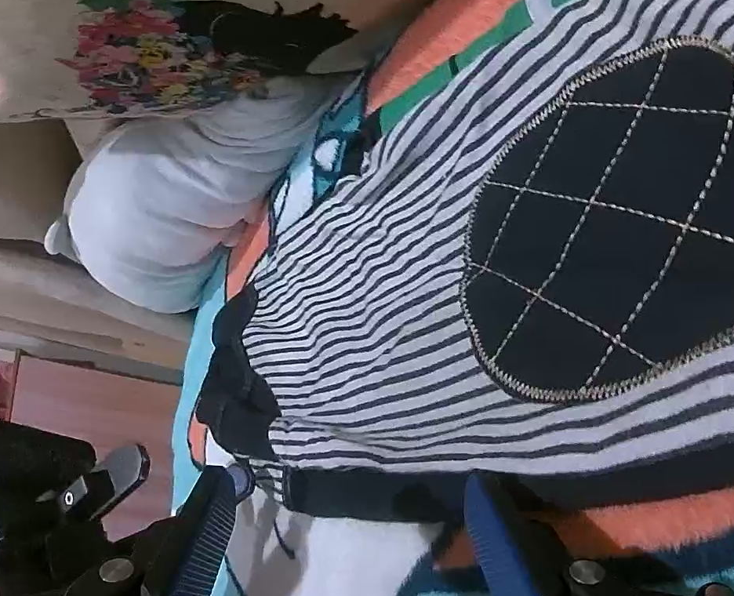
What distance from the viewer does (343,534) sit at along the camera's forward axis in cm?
17.3

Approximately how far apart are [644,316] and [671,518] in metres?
0.04

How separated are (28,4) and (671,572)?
11.52 inches

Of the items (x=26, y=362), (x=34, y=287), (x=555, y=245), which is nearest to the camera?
(x=555, y=245)

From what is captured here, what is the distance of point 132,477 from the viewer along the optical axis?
0.502ft

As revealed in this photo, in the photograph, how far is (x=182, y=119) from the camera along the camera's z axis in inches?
13.91

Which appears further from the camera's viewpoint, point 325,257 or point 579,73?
point 325,257

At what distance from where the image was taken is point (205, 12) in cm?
18.4

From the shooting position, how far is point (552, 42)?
13.1cm

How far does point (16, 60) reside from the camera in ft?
0.60

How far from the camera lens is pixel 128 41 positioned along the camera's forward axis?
0.626ft

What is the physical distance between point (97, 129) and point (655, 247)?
1.582ft

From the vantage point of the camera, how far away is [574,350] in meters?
0.10

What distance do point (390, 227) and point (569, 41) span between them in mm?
103

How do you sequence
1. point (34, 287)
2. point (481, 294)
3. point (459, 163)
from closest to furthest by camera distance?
1. point (481, 294)
2. point (459, 163)
3. point (34, 287)

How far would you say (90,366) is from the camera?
1.56 metres

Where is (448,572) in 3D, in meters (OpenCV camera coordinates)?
(0.024, 0.078, 0.120)

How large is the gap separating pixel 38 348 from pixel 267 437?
1680mm

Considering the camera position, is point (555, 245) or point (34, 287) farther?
point (34, 287)

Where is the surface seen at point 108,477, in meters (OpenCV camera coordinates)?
(-0.100, 0.068, 0.158)

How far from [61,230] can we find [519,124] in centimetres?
49.4

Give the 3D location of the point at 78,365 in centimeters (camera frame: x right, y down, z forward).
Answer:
(-105.8, 22.8, 152.8)

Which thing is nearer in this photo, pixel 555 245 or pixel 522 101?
pixel 555 245
